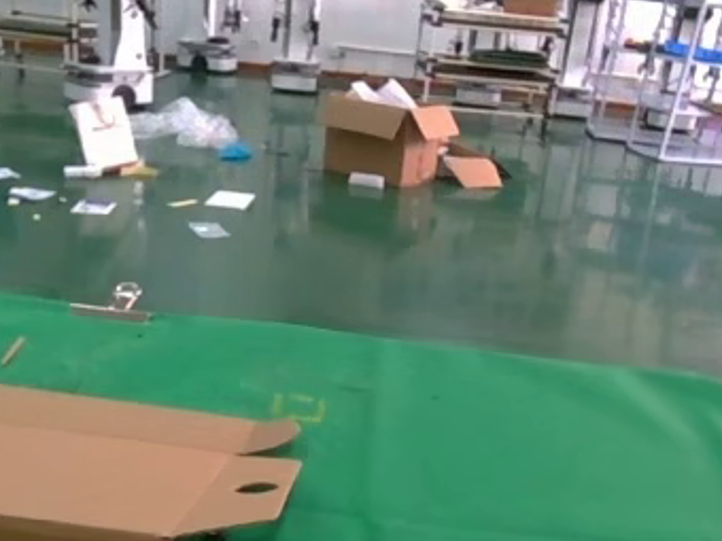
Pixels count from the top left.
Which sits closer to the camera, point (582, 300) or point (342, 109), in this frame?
point (582, 300)
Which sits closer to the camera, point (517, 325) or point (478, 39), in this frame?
point (517, 325)
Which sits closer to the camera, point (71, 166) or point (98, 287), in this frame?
point (98, 287)
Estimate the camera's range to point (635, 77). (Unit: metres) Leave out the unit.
5.78
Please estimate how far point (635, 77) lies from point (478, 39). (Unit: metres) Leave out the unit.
1.13
